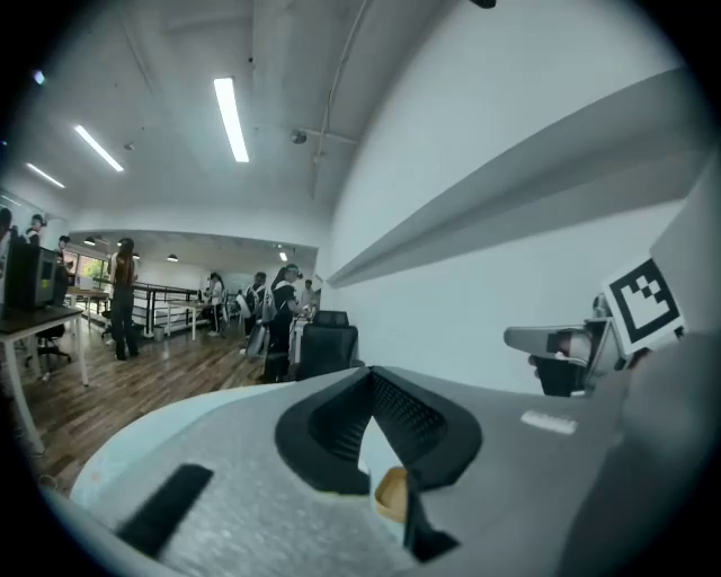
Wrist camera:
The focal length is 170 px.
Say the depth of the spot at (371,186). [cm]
Around 115.0cm.
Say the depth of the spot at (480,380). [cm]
Around 45.7cm.
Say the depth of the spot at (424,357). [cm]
Around 74.1cm.
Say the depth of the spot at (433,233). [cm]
Around 75.2cm.
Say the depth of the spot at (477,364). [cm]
Around 48.2cm.
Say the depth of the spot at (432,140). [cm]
Around 51.6cm.
